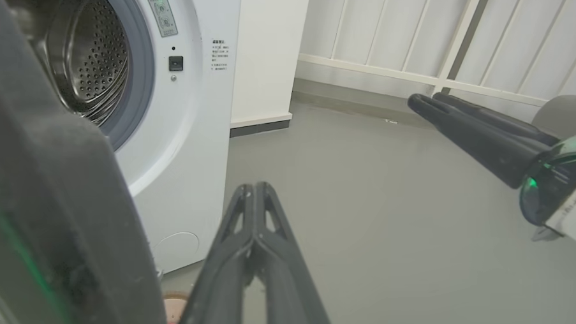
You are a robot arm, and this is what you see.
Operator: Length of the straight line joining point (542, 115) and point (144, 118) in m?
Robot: It's about 1.67 meters.
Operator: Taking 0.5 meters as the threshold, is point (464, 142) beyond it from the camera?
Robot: nope
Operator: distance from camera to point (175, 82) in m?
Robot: It's 0.49 meters away.
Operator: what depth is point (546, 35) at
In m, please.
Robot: 1.50 meters, roughly.
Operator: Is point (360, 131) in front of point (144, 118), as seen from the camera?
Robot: nope
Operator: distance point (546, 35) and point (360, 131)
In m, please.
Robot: Approximately 0.94 meters.
